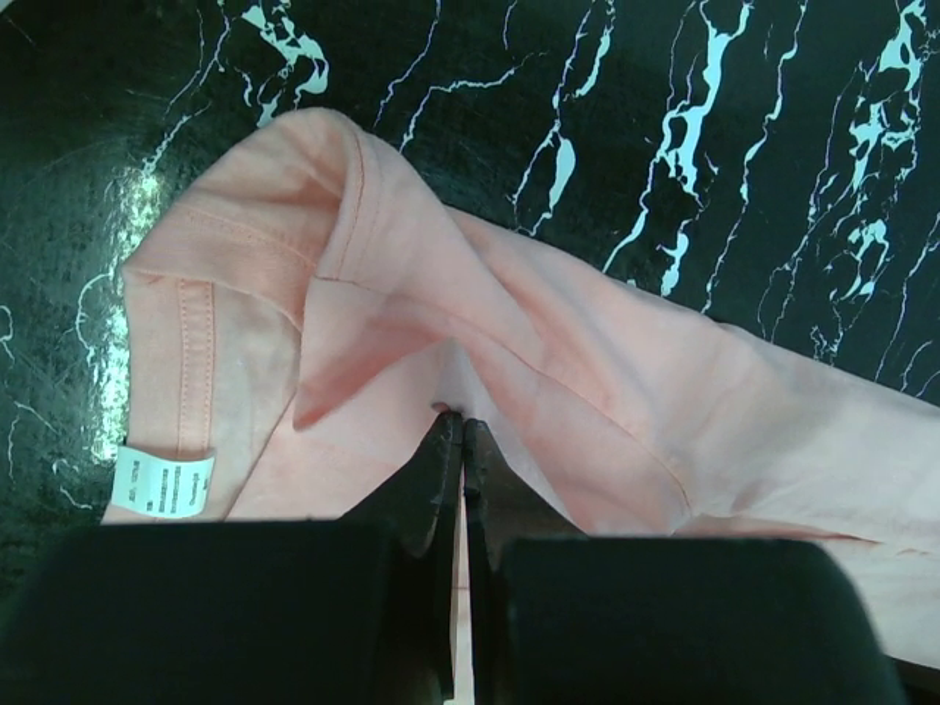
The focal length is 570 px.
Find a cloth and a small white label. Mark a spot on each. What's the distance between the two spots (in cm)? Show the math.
Cloth: pixel (315, 304), depth ≈ 19.4 cm
Small white label: pixel (162, 488), depth ≈ 20.9 cm
Gap across the image ≈ 9.0 cm
Depth gap = 20.9 − 19.4 = 1.5 cm
Total distance = √(gap across the image² + depth gap²) = √(9.0² + 1.5²) = 9.1 cm
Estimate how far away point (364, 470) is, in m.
0.237
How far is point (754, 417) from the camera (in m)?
0.292
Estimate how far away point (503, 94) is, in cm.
21.1
